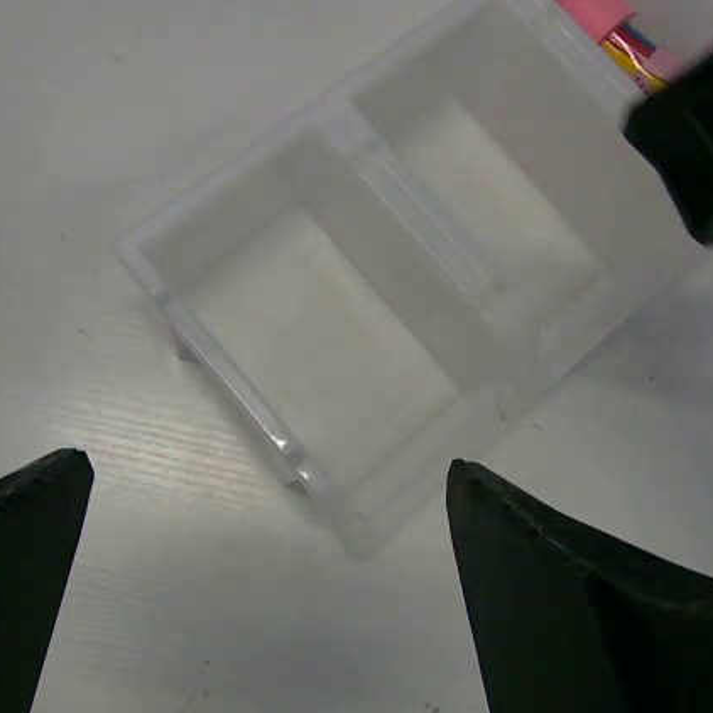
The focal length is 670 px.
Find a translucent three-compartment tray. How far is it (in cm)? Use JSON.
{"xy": [389, 276], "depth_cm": 34.7}
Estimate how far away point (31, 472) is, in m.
0.129
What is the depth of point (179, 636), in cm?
33.5
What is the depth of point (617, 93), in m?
0.322
